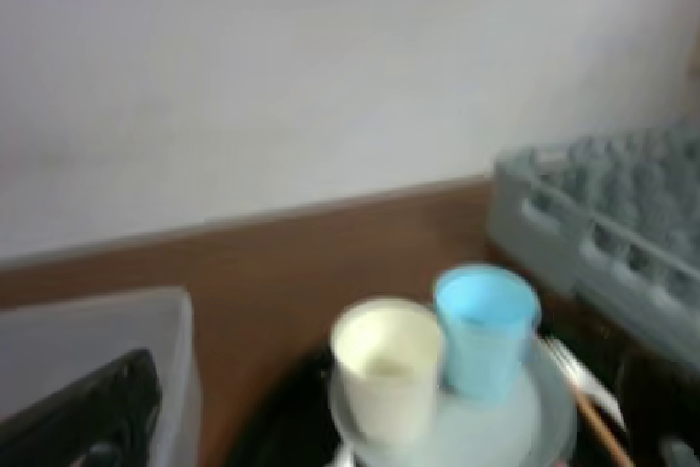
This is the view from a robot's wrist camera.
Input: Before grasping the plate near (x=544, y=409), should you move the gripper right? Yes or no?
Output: yes
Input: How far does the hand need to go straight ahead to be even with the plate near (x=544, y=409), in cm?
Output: Counting only the direction the gripper points, the plate near (x=544, y=409) is ahead of the jaw tips by 19.3 cm.
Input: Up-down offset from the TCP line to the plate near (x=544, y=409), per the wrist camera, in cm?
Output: Aligning the fingers with the plate near (x=544, y=409), as seen in the wrist camera, takes a vertical move of 23.6 cm down.
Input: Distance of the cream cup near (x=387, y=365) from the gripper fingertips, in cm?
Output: From the fingertips, the distance to the cream cup near (x=387, y=365) comes to 29.2 cm.
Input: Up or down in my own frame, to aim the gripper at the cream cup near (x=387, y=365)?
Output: In gripper coordinates, pointing straight at the cream cup near (x=387, y=365) requires the gripper to move down.
